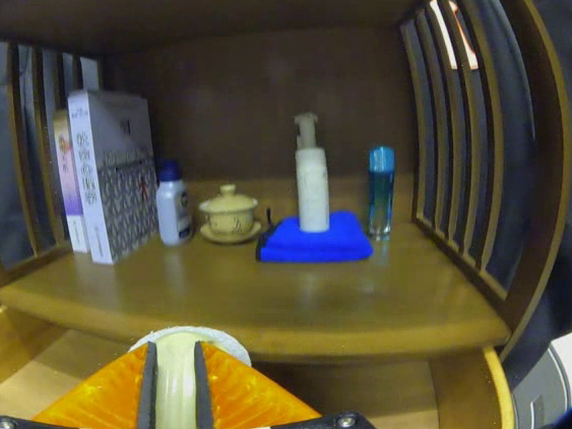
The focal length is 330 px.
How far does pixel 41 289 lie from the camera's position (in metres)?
0.290

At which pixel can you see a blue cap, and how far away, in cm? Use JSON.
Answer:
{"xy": [171, 171], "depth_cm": 42.2}

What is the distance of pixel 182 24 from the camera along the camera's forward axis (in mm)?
389

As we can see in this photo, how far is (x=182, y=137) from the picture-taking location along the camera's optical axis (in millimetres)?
525

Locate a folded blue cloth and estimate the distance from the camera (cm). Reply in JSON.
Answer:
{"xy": [316, 239], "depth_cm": 41.4}

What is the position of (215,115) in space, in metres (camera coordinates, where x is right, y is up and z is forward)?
(-0.107, 0.186, 0.513)

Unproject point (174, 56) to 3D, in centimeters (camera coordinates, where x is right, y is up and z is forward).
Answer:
(-17.0, 31.2, 48.5)

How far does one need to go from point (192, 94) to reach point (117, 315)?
16.40 inches

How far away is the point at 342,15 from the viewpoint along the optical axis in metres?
0.410

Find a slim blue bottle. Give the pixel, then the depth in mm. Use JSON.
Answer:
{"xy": [381, 189], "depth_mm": 440}

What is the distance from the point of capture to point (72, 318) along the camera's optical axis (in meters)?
0.248

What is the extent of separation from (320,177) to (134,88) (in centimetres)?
36.6

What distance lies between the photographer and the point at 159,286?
0.325 meters

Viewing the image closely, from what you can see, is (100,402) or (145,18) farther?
(145,18)

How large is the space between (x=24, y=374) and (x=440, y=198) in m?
0.589

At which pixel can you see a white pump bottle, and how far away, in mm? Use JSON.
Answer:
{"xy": [311, 180], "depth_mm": 451}

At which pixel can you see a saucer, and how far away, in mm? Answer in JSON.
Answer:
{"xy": [231, 236], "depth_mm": 441}

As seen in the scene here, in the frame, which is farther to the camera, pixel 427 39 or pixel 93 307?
pixel 427 39

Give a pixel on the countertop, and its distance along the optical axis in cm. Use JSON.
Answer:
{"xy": [264, 304], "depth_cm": 29.8}

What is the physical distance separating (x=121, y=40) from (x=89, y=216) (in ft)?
1.045

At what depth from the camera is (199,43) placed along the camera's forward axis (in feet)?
1.568

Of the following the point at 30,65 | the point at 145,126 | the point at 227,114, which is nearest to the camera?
the point at 30,65

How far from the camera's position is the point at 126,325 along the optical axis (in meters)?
0.249
